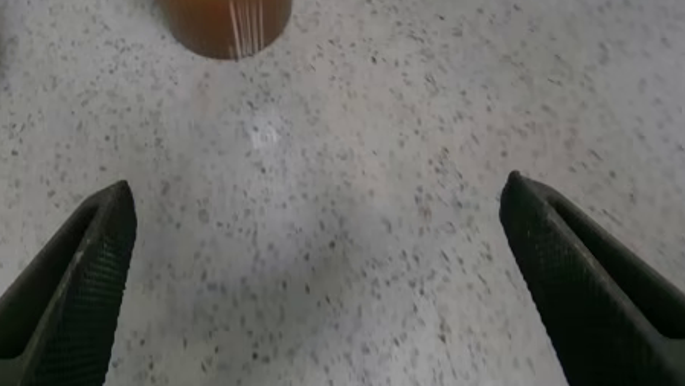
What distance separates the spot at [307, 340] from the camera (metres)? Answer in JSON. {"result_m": 0.222}
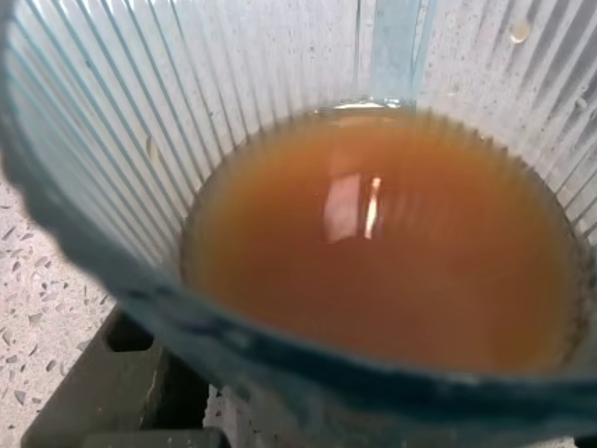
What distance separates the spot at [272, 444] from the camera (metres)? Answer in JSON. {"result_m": 0.115}
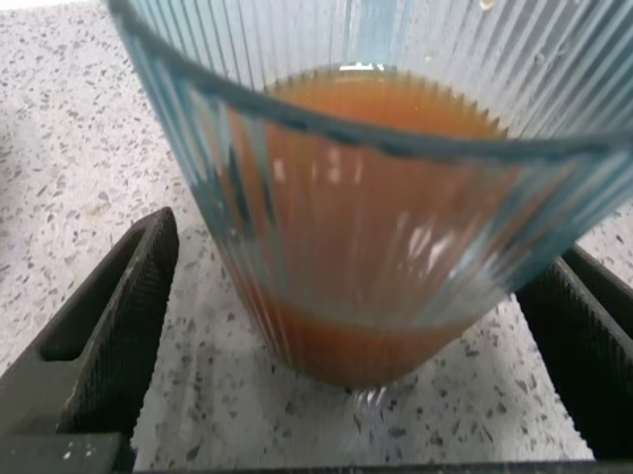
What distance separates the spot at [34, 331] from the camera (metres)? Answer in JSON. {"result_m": 0.133}
